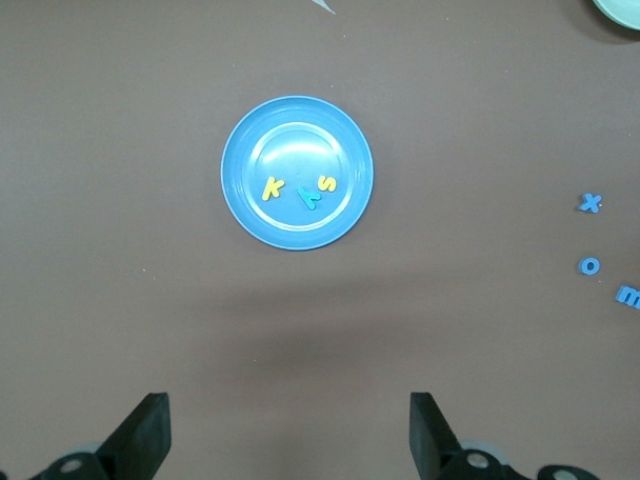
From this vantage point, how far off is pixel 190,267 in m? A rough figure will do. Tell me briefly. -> 0.57 m or so.
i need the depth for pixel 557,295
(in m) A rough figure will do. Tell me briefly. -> Roughly 0.58 m.
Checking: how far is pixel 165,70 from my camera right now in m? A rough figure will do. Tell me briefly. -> 0.54 m from the camera.
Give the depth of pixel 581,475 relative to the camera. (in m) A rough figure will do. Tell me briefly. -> Roughly 0.09 m from the viewpoint.
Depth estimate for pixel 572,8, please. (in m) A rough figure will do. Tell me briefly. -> About 0.54 m.
